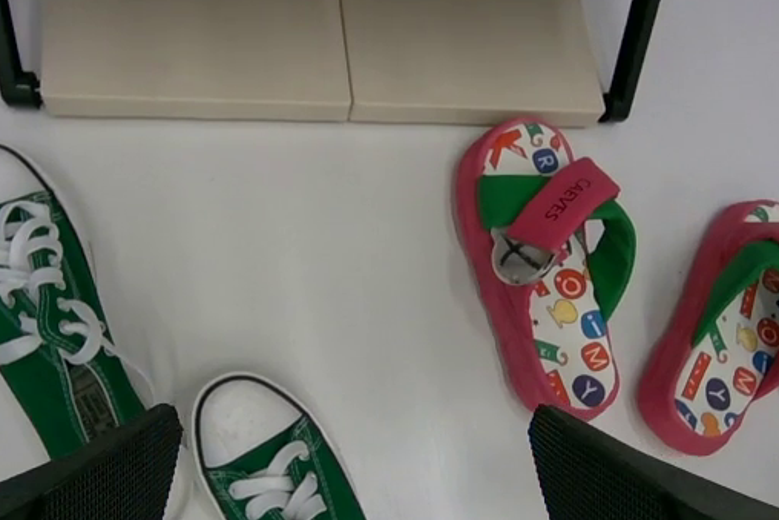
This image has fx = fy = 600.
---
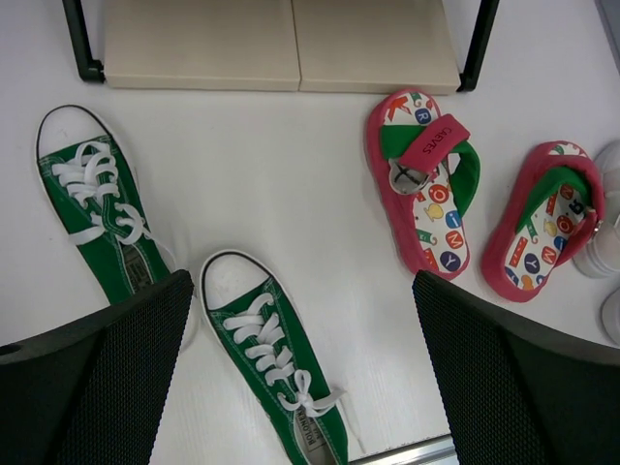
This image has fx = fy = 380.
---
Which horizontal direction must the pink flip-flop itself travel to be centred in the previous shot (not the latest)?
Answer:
left
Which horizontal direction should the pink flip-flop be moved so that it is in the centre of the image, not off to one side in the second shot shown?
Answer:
left
